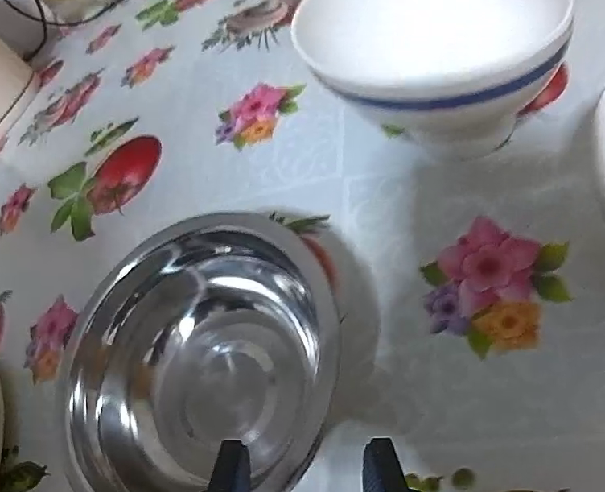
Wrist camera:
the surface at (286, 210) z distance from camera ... 24 centimetres.
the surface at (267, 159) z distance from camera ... 27 centimetres.
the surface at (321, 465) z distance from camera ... 17 centimetres.
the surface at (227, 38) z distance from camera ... 37 centimetres.
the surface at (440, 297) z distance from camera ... 18 centimetres.
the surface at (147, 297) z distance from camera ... 20 centimetres.
